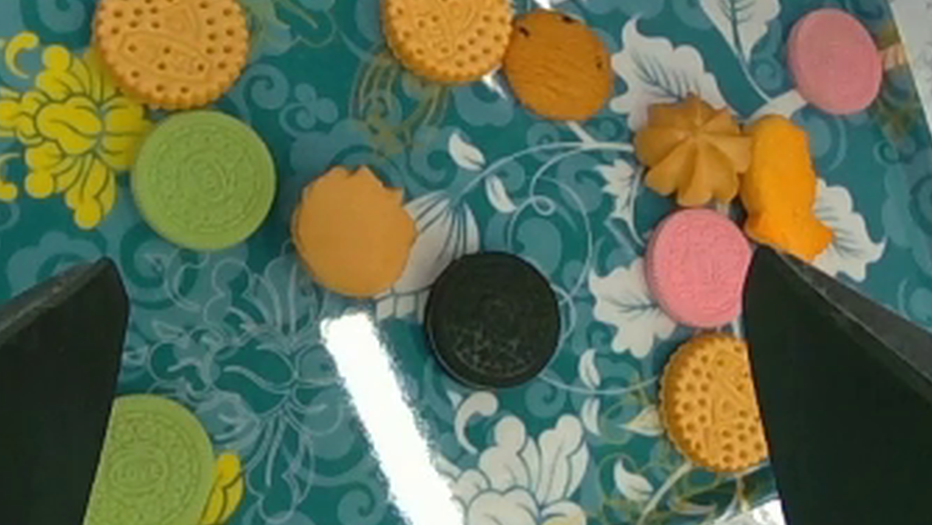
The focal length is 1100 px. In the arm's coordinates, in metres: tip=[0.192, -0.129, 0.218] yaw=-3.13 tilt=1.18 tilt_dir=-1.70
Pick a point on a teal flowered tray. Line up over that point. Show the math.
Teal flowered tray: at (389, 504)
Where the gripper would land: (212, 381)
Offset right in the image ~ 0.058 m
Offset up in the image ~ -0.037 m
Image right, in the arm's axes = (cos(yaw), sin(yaw)) = (cos(-3.13), sin(-3.13)) = (-1.000, -0.012)
Image up, in the arm's axes = (-sin(yaw), cos(yaw)) = (0.012, -1.000)
Move = offset right * image right + offset up * image up = 0.058 * (-1.000, -0.012) + (-0.037) * (0.012, -1.000) = (-0.058, 0.036) m
New position = tip + move = (0.192, -0.129) + (-0.058, 0.036) = (0.134, -0.093) m
Distance to move = sqrt((-0.058)**2 + 0.036**2) = 0.068 m
Lined up to begin with (within 0.02 m)? 0.068 >= 0.02, so no
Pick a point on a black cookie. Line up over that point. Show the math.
Black cookie: at (489, 311)
Where the gripper would land: (212, 381)
Offset right in the image ~ 0.087 m
Offset up in the image ~ 0.023 m
Image right, in the arm's axes = (cos(yaw), sin(yaw)) = (cos(-3.13), sin(-3.13)) = (-1.000, -0.012)
Image up, in the arm's axes = (-sin(yaw), cos(yaw)) = (0.012, -1.000)
Move = offset right * image right + offset up * image up = 0.087 * (-1.000, -0.012) + 0.023 * (0.012, -1.000) = (-0.087, -0.024) m
New position = tip + move = (0.192, -0.129) + (-0.087, -0.024) = (0.105, -0.153) m
Distance to move = sqrt((-0.087)**2 + (-0.024)**2) = 0.090 m
Lined up to begin with (within 0.02 m)? 0.090 >= 0.02, so no
